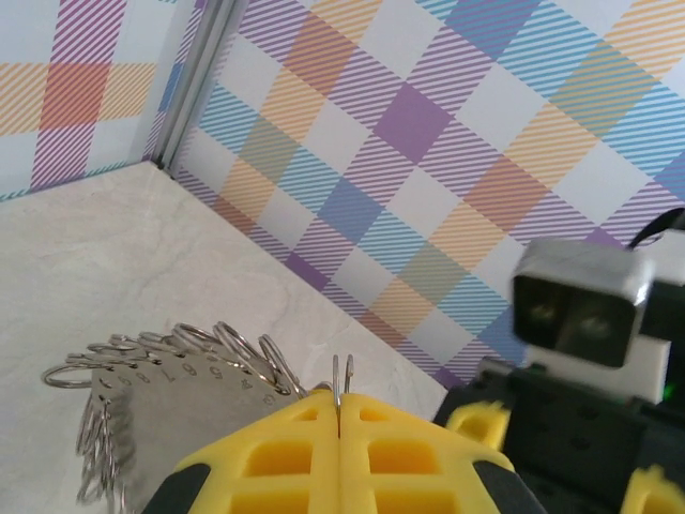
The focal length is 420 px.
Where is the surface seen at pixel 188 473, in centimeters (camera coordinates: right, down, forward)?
(-2.2, 3.2, 6.2)

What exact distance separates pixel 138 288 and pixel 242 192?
308 mm

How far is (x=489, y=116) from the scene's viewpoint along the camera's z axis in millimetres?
595

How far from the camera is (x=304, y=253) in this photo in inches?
30.71

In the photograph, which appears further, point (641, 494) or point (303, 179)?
point (303, 179)

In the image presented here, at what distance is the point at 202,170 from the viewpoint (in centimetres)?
78.1

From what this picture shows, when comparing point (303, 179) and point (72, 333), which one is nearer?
point (72, 333)

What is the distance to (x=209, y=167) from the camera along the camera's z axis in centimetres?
77.4

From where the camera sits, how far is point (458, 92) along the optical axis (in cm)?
59.6

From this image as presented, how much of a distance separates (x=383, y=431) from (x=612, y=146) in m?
0.635

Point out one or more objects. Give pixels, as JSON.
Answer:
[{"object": "grey numbered plate", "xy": [182, 402]}]

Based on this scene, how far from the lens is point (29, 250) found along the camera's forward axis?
18.77 inches

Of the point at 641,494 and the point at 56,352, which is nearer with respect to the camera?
the point at 641,494

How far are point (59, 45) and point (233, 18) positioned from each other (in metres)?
0.270

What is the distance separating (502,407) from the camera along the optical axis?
0.170m

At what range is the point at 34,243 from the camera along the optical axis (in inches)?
19.14

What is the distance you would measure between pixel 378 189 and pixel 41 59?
1.532 feet

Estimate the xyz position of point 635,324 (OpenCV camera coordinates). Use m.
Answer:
(0.101, 0.023, 0.141)
